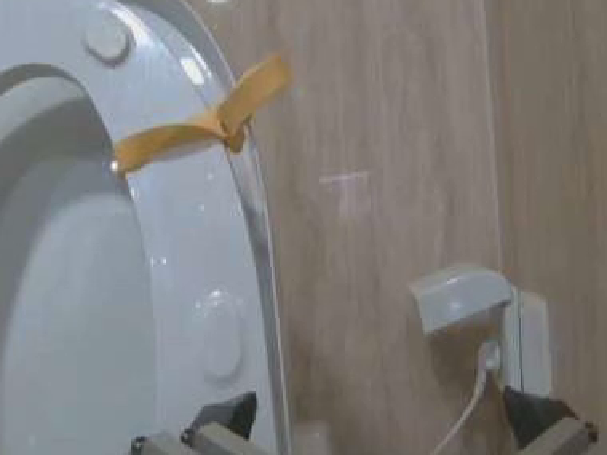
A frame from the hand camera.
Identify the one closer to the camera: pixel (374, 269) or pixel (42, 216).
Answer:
pixel (42, 216)
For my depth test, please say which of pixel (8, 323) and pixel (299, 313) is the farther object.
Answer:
pixel (299, 313)
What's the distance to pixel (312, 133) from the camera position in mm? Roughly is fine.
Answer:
738 mm
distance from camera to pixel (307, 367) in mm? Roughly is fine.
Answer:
722 mm
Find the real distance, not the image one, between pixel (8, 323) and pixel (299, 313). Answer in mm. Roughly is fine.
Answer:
353 mm
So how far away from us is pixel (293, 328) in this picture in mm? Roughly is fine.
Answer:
727 mm
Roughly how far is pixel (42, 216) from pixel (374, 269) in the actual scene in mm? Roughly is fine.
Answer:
407 mm
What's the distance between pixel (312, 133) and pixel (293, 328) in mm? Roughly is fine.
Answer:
208 mm
